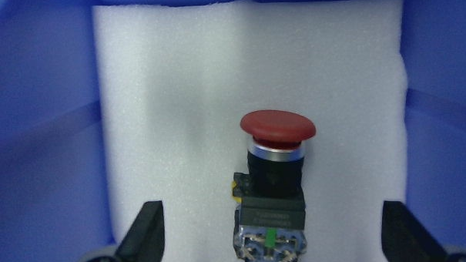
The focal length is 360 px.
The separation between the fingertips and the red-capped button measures 1.4 inches.
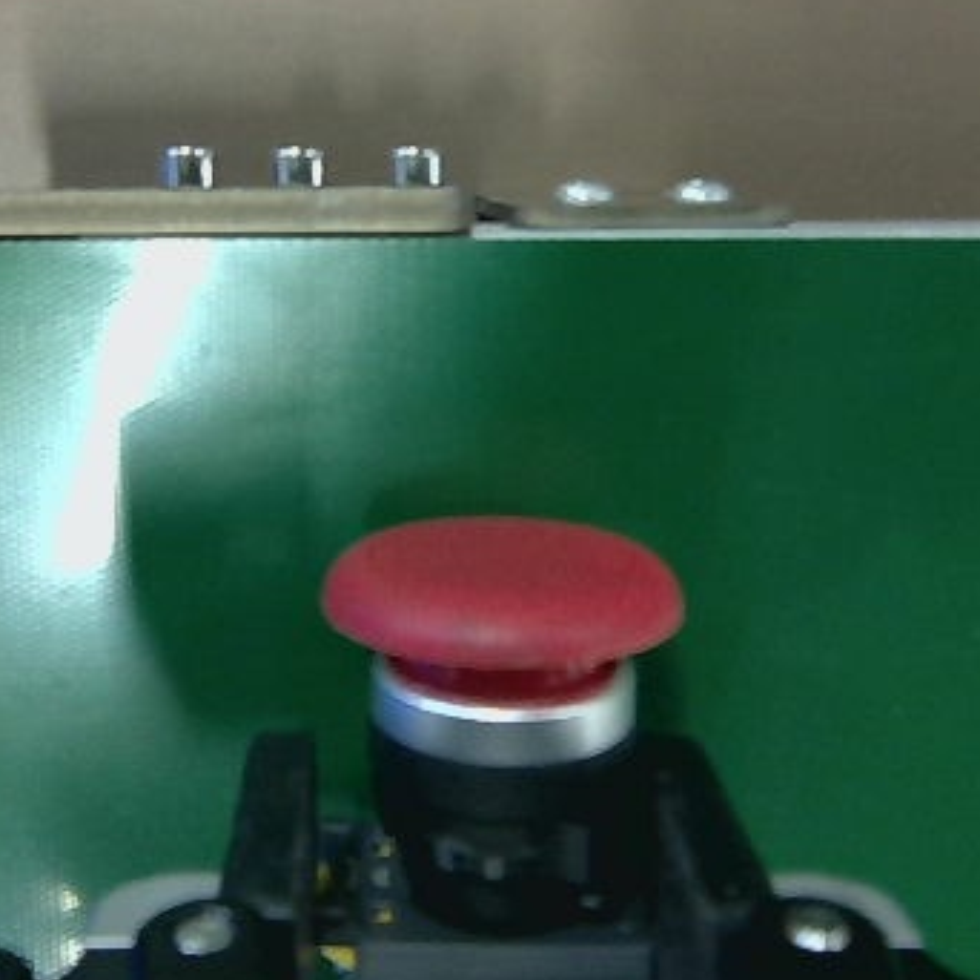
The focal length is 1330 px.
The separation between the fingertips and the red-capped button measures 1.4 inches.
